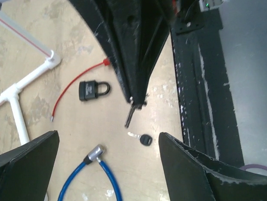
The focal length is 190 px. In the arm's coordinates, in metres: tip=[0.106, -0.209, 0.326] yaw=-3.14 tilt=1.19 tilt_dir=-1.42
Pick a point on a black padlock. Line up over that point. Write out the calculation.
Black padlock: at (93, 90)
Going straight down, the gripper lands at: (160, 156)
Error right in the image ≈ -0.169 m
Error up in the image ≈ 0.176 m
Image right, in the arm's axes = (cos(yaw), sin(yaw)) = (cos(-3.14), sin(-3.14)) = (-1.000, -0.002)
Image up, in the arm's axes = (-sin(yaw), cos(yaw)) = (0.002, -1.000)
Move = error right · image right + error up · image up = -0.169 · (-1.000, -0.002) + 0.176 · (0.002, -1.000) = (0.169, -0.176) m
Goal = tip + move = (0.106, -0.209) + (0.169, -0.176) = (0.275, -0.385) m
Distance to move = √(0.169² + (-0.176)²) = 0.244 m
Lined up already (within 0.02 m)? 0.244 ≥ 0.02, so no
